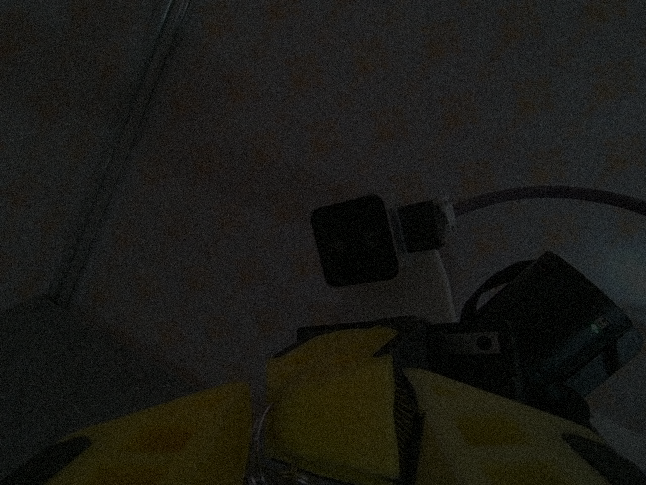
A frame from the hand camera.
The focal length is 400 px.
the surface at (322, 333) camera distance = 18.0 centimeters
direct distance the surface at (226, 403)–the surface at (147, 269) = 66.9 centimeters
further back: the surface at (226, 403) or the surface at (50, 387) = the surface at (50, 387)
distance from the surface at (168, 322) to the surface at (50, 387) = 20.2 centimeters
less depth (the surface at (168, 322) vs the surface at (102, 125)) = the surface at (102, 125)
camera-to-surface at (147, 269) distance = 68.6 centimeters
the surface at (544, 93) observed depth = 52.2 centimeters
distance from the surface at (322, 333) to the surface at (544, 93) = 51.3 centimeters
